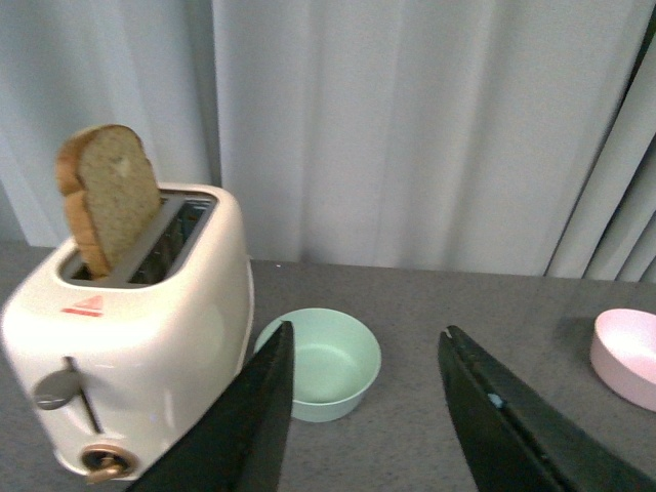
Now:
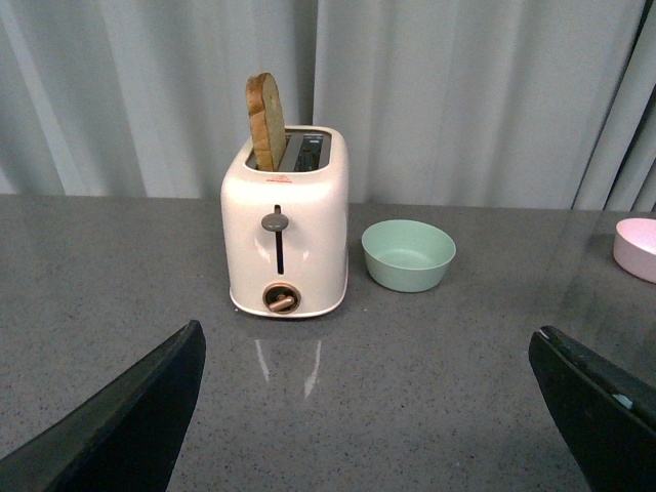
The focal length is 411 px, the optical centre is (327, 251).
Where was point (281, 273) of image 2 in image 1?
[101, 432]
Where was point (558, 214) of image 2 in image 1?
[528, 284]
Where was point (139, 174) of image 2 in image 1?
[14, 216]
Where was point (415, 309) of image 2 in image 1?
[317, 452]
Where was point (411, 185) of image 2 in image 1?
[351, 242]
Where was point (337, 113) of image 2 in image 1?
[252, 157]
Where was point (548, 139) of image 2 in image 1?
[519, 198]
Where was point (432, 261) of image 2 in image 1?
[354, 368]
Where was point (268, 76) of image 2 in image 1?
[102, 134]
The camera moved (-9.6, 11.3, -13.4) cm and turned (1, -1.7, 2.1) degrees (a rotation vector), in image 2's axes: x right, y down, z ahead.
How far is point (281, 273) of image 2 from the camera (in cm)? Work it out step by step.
Match in image 1: (101, 432)
Lens distortion: small
Corrected for the turn = (101, 432) rotated by (-1, 1.7, -2.1) degrees = (122, 446)
Shift in y = 446 - 273 = 173 px
Pixels from centre = 446 - 251 = 195 px
Depth = (focal length * move down - pixels from centre * move ahead) / shift = (411 * 11.3 - 195 * (-13.4)) / 173 = (4644.3 - (-2613)) / 173 = 7257.3 / 173 = 41.9 cm
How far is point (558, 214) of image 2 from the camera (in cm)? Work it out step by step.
Match in image 1: (528, 284)
Lens distortion: small
Corrected for the turn = (528, 284) rotated by (-1, 1.7, -2.1) degrees = (545, 284)
Shift in y = 284 - 214 = 70 px
Pixels from centre = 284 - 251 = 33 px
Depth = (focal length * move down - pixels from centre * move ahead) / shift = (411 * 11.3 - 33 * (-13.4)) / 70 = (4644.3 - (-442.2)) / 70 = 5086.5 / 70 = 72.7 cm
